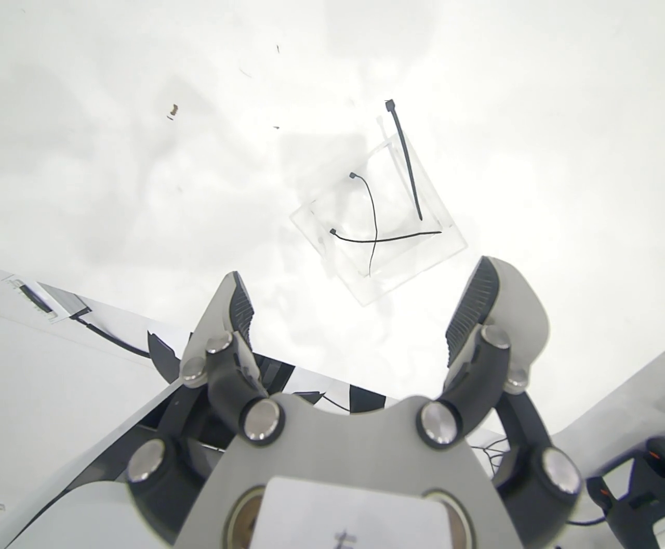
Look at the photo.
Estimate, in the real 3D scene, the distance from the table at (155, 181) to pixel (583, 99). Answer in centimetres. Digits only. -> 33.6
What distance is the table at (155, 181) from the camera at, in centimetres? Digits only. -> 19.7
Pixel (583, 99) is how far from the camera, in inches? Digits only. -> 6.5
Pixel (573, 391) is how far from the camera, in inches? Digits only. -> 10.8
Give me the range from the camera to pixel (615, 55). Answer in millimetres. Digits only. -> 153
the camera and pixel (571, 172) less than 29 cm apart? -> yes
